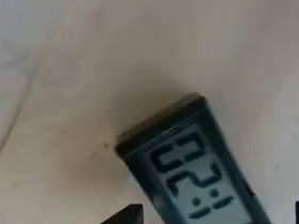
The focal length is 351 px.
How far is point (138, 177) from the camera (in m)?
0.12
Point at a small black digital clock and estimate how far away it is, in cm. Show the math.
Location: (196, 186)
Endpoints: (155, 208), (236, 165)
Span in pixels = √((236 − 155)² + (208 − 165)²) = 92 px
Real span ≈ 3.4 cm
Depth = focal length × real span ÷ span in pixels = 351 × 3.4 ÷ 92 = 13.0 cm
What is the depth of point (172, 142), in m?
0.12
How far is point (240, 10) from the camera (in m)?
0.13
